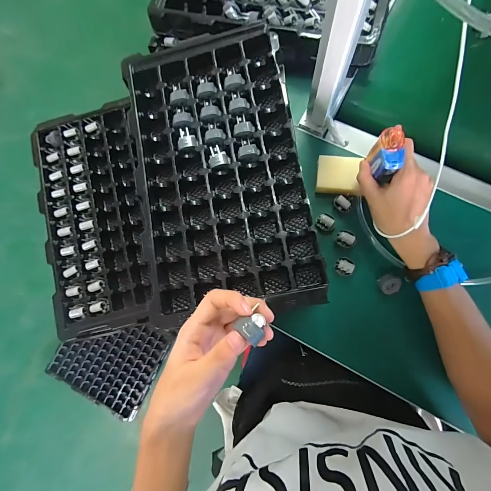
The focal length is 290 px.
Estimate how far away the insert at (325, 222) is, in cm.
42.6
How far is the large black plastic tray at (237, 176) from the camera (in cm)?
36.1
